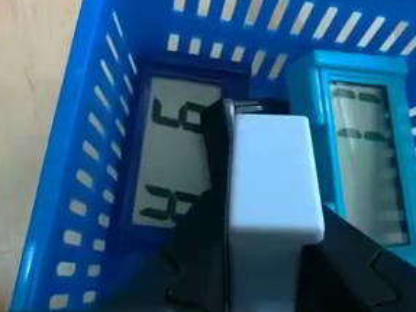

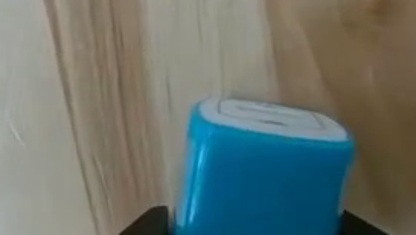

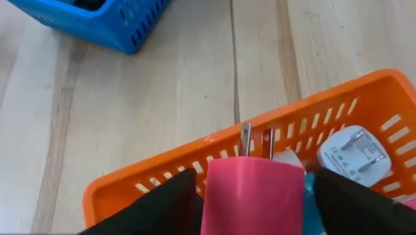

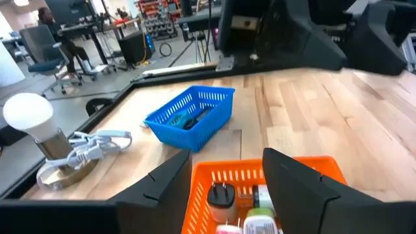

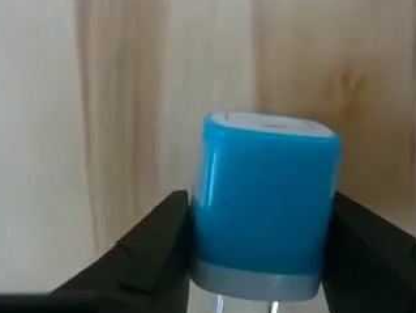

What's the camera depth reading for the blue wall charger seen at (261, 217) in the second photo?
Around 7.7 cm.
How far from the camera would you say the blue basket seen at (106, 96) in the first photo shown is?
Estimated at 12.2 cm.
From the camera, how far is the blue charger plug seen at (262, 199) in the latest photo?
7.9 cm or so.
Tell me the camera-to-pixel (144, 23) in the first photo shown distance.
That's 13.4 cm.
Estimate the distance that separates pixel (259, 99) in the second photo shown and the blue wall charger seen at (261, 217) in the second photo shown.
3.2 cm
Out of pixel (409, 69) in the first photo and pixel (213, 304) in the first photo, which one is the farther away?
Pixel (409, 69) in the first photo, by depth.
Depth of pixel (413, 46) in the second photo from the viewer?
Roughly 9.8 cm.
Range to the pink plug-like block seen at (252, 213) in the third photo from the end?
Close to 8.8 cm.
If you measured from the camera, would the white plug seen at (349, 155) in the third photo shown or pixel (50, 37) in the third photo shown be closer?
The white plug seen at (349, 155) in the third photo shown, it seems.
